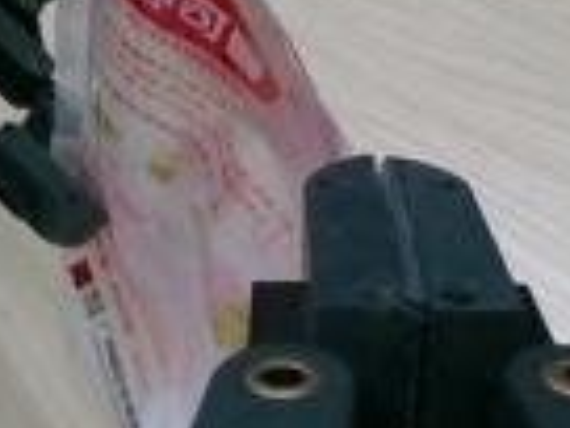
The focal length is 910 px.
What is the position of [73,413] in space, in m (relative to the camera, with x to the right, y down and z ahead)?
(-0.077, 0.072, 0.337)

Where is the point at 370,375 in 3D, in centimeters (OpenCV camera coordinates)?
(0.8, 1.4, 8.0)

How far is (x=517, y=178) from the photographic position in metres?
0.379

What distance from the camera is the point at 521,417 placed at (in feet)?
0.228

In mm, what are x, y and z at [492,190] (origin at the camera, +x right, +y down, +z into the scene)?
(86, -10, 377)

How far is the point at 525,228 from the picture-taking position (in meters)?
0.358

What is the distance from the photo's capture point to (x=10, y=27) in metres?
0.275

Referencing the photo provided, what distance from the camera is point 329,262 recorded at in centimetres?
8.7

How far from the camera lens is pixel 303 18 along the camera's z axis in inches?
19.80

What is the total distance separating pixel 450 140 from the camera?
1.326 feet

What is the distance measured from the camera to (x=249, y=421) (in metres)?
0.067

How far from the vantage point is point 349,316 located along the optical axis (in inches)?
3.14
